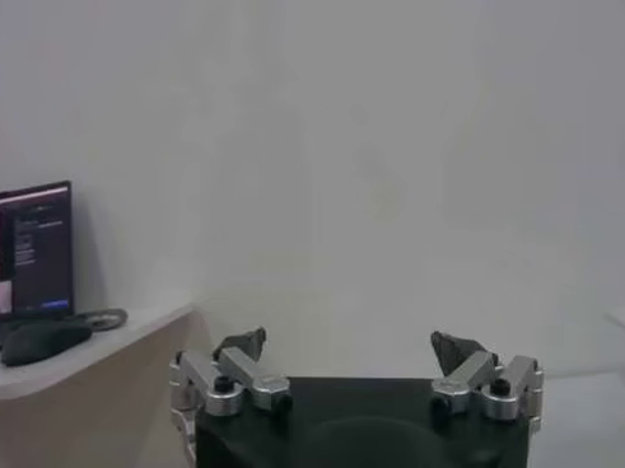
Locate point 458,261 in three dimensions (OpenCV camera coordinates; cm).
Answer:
(24.0, 4.5, 67.3)

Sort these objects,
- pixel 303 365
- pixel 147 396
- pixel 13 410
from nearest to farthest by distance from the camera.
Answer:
pixel 303 365 < pixel 147 396 < pixel 13 410

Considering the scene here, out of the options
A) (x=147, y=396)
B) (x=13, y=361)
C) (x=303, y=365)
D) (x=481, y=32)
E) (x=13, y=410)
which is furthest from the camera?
(x=13, y=410)

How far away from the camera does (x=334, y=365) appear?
732 mm

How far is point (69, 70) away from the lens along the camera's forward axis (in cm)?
82.8

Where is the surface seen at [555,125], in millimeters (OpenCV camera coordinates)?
(380, -170, 631)

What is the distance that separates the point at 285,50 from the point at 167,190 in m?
0.331

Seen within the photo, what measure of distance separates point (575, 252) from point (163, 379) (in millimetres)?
766

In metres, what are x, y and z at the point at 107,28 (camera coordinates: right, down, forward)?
(-0.385, -0.387, 0.805)

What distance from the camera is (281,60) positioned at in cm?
72.9

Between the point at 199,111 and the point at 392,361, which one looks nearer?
the point at 392,361

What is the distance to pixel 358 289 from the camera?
0.715 meters

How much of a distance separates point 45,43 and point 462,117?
80.3 cm

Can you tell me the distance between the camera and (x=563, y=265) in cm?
63.7

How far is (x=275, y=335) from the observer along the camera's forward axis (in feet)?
2.477

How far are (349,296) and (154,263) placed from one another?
374 millimetres

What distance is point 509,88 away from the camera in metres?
0.645

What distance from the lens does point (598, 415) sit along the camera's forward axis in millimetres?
517

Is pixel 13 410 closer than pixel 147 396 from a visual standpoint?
No

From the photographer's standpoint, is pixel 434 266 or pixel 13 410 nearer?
pixel 434 266

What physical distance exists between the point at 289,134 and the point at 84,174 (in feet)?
1.370

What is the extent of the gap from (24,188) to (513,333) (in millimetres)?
959

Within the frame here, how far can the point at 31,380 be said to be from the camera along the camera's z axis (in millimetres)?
453
